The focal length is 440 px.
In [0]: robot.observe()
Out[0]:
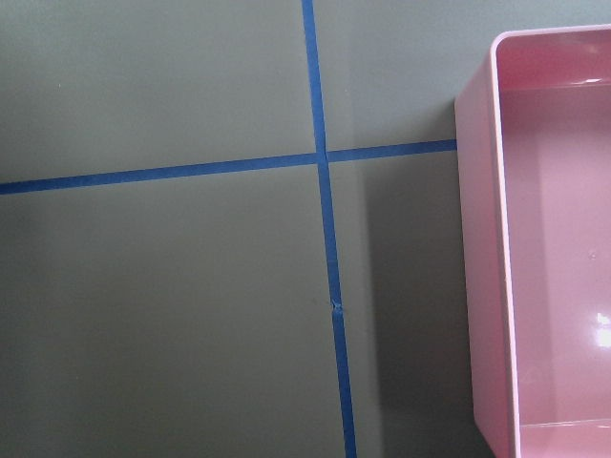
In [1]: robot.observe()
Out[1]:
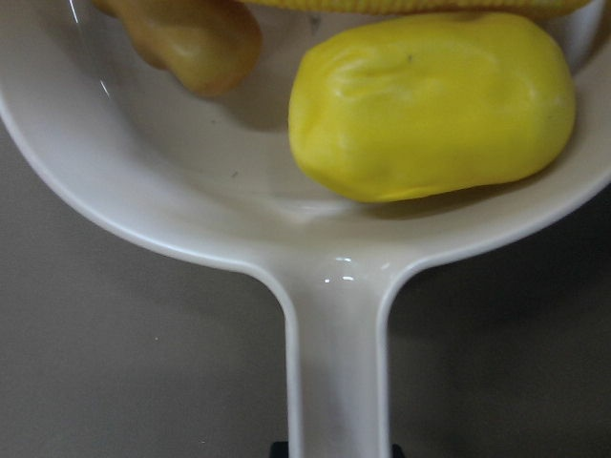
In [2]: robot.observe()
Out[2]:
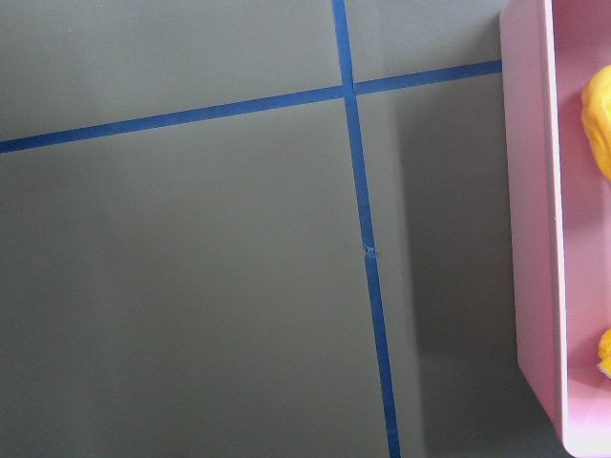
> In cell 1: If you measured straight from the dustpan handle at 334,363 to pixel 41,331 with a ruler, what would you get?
Somewhere around 6.0 inches.
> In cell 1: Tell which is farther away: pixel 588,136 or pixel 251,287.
Pixel 251,287.
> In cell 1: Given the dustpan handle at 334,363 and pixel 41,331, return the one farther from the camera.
pixel 41,331
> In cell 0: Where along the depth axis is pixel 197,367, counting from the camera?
The depth is 15.9 inches.
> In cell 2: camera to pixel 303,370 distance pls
The depth is 15.8 inches.
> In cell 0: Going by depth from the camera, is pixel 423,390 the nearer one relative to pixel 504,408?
No
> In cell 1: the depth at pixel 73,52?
It's about 7.2 inches away.
